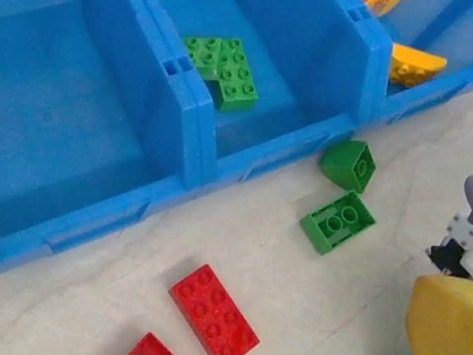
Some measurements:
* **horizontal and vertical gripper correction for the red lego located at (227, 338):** Right: 1.7 inches, down: 8.7 inches.
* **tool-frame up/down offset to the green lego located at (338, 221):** Down: 7.2 inches.
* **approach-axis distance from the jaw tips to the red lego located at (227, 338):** 7.1 inches.
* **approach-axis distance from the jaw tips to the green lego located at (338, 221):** 10.1 inches.
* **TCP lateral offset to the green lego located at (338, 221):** Right: 5.4 inches.
